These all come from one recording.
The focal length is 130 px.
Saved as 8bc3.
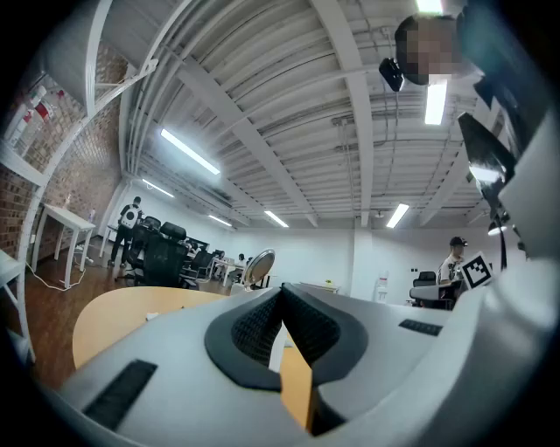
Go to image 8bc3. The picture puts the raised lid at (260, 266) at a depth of 1.2 ft.
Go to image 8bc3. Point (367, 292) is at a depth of 9.7 ft.
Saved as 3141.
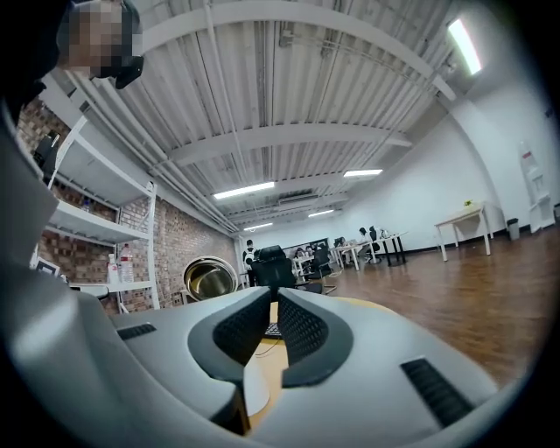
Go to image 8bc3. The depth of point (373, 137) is 5.0 ft.
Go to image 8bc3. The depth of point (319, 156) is 6.9 ft.
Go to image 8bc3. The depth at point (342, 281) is 11.6 ft.
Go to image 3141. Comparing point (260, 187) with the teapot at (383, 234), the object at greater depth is the teapot at (383, 234).
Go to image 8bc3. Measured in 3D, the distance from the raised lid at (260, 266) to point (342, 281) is 13.2 ft.
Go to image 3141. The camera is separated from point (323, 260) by 8.7 ft.
